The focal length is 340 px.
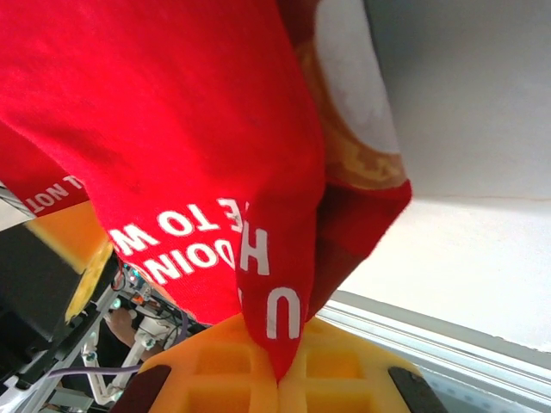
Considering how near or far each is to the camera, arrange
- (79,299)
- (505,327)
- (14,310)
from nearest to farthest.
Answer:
(505,327)
(14,310)
(79,299)

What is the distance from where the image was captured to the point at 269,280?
6.4 cm

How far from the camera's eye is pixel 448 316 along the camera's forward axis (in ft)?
0.461

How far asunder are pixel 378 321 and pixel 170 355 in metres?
0.150

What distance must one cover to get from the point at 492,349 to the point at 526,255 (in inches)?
3.37

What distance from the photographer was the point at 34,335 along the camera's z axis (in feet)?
0.527

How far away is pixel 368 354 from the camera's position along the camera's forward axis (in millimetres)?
67

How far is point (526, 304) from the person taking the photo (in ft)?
0.346

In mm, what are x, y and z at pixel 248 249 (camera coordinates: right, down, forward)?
(-5, 8, 65)

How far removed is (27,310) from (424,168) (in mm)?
179

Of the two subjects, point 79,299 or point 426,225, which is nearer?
point 426,225

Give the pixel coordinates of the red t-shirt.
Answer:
(172, 129)

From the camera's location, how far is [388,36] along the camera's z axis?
5.5 centimetres

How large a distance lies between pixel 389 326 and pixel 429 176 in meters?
0.135

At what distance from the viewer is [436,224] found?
91 mm

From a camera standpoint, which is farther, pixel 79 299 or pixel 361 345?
pixel 79 299

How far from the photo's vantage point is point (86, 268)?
164mm

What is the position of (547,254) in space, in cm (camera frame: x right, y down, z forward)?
(6.7, 1.2, 8.2)
